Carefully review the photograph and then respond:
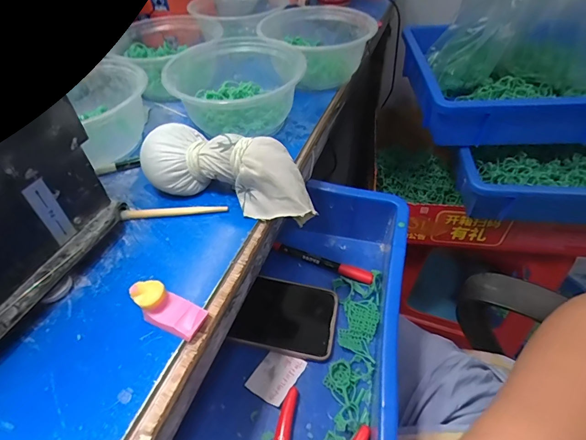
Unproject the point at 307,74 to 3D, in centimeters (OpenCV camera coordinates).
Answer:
(1.7, -16.8, 41.3)

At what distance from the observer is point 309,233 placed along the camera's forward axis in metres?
0.446

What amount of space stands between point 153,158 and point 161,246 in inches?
2.77

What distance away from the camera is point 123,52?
1.437ft

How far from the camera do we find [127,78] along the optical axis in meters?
0.367

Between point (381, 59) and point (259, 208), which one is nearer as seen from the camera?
point (259, 208)

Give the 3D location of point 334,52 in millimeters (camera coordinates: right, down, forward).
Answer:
(46, -184, 393)

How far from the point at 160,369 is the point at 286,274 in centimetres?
22.9

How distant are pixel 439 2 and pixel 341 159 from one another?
0.462 meters

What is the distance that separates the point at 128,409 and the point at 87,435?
0.069 ft

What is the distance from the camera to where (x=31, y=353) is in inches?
8.57

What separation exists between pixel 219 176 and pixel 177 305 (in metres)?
0.107

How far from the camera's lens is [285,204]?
0.281 meters

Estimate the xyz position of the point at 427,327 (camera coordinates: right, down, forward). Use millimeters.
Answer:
(321, 255, 849)

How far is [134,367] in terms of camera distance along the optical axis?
209 mm

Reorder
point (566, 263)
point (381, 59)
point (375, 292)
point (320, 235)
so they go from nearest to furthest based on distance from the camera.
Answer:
point (375, 292)
point (320, 235)
point (566, 263)
point (381, 59)

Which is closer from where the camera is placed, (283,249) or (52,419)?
(52,419)

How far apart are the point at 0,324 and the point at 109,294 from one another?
0.195 ft

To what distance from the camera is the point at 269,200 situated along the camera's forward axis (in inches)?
11.13

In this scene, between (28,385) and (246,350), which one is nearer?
(28,385)

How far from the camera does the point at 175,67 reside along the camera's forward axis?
0.349 m

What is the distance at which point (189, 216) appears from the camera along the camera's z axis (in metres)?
0.291

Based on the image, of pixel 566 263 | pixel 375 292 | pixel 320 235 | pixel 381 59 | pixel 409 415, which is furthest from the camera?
pixel 381 59
